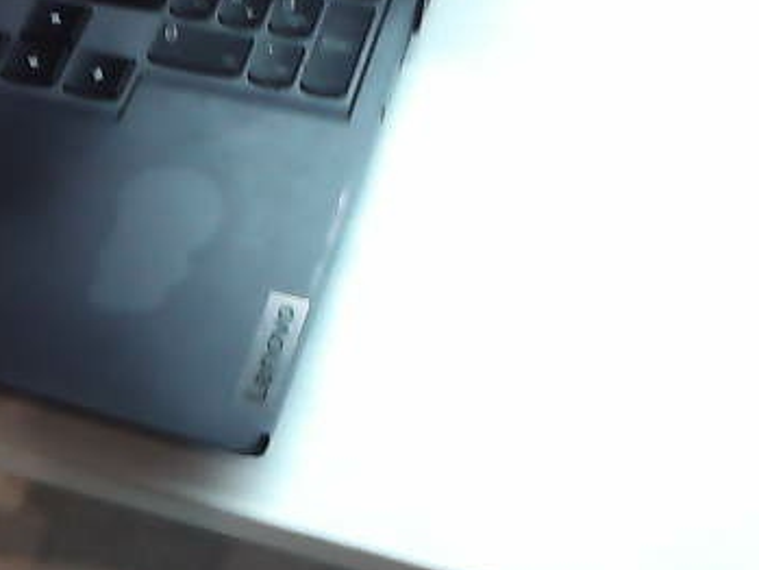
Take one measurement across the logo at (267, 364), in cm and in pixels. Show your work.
Actual span ~ 2.9 cm
Opposite edges: (254, 403), (291, 293)
Span in the image = sqrt((291 - 254)**2 + (403 - 293)**2) = 116 px
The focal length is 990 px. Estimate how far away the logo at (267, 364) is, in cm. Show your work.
Depth = focal length * actual span / span in the image = 990 * 2.9 / 116 = 24.8 cm
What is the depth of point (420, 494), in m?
0.238
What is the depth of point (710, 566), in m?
0.223
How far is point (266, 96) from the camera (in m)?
0.277
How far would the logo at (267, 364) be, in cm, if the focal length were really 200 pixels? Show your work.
Depth = focal length * actual span / span in the image = 200 * 2.9 / 116 = 5.0 cm
